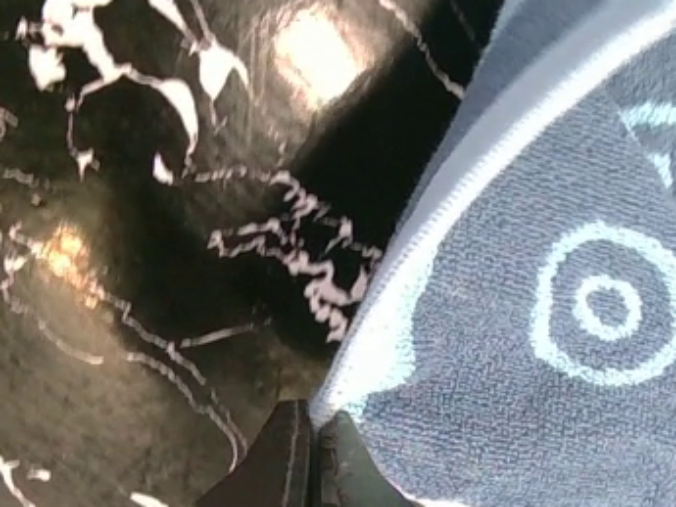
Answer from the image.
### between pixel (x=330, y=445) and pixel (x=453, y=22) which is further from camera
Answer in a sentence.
Of pixel (x=330, y=445) and pixel (x=453, y=22), the camera is farther from pixel (x=453, y=22).

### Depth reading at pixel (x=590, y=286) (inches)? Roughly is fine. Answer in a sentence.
Seen from the camera, pixel (x=590, y=286) lies at a depth of 7 inches.

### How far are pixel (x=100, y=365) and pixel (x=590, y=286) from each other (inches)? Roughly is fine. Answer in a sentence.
Between pixel (x=100, y=365) and pixel (x=590, y=286), the distance is 4 inches.

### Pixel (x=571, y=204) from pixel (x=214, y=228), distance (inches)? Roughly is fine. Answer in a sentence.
The actual distance between pixel (x=571, y=204) and pixel (x=214, y=228) is close to 3 inches.

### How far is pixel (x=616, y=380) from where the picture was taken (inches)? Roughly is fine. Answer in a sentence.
In camera coordinates, pixel (x=616, y=380) has a depth of 7 inches.

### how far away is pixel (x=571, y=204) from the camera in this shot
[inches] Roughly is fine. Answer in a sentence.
In camera coordinates, pixel (x=571, y=204) has a depth of 7 inches.

